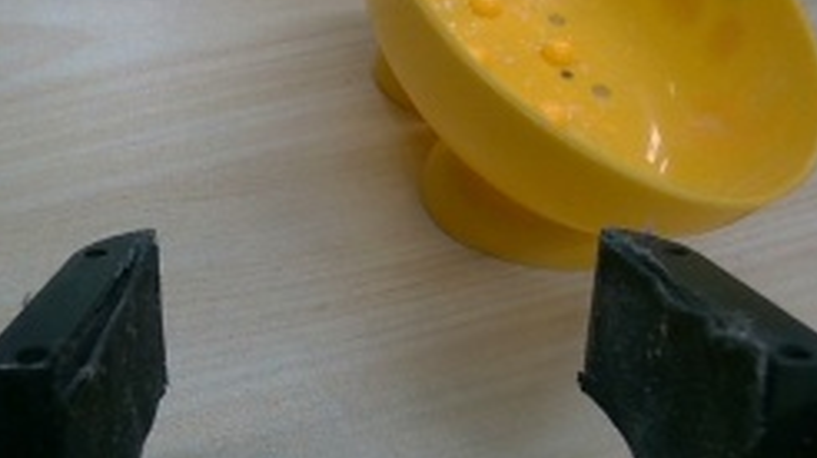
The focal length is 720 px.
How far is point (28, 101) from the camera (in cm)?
17.2
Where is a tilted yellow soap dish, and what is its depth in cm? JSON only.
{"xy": [596, 28], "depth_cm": 16.7}
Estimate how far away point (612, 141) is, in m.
0.154
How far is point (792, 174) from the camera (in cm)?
11.1
